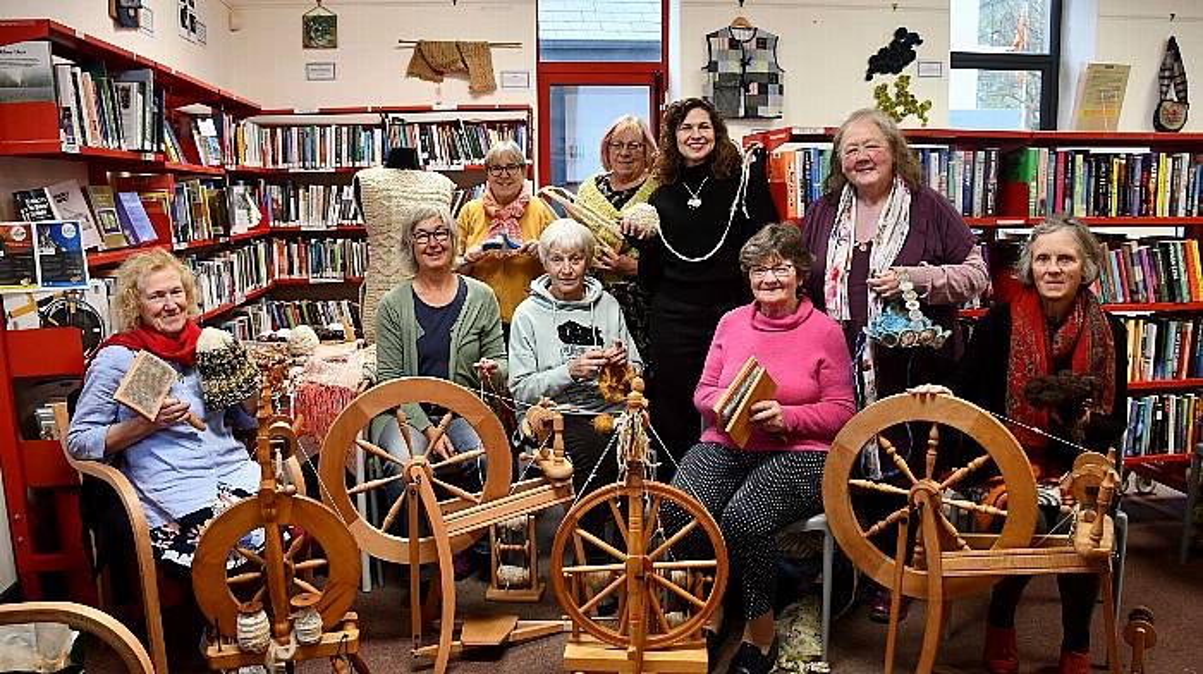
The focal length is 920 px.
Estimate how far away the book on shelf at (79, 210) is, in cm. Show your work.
Edges: (61, 182), (86, 248)
True size ≈ 24.9 cm
Apparent size = √((86 - 61)² + (248 - 182)²) = 71 px
Distance = focal length · true size / apparent size = 920 · 24.9 / 71 = 322.6 cm
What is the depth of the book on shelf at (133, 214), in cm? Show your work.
Edges: (122, 191), (144, 243)
True size ≈ 22.0 cm
Apparent size = √((144 - 122)² + (243 - 191)²) = 56 px
Distance = focal length · true size / apparent size = 920 · 22.0 / 56 = 361.4 cm
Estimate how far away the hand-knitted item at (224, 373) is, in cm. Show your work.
Edges: (219, 328), (219, 411)
True size ≈ 22.7 cm
Apparent size = 411 - 328 = 83 px
Distance = focal length · true size / apparent size = 920 · 22.7 / 83 = 251.6 cm
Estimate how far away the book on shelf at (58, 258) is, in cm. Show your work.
Edges: (61, 220), (61, 287)
True size ≈ 19.9 cm
Apparent size = 287 - 220 = 67 px
Distance = focal length · true size / apparent size = 920 · 19.9 / 67 = 273.3 cm
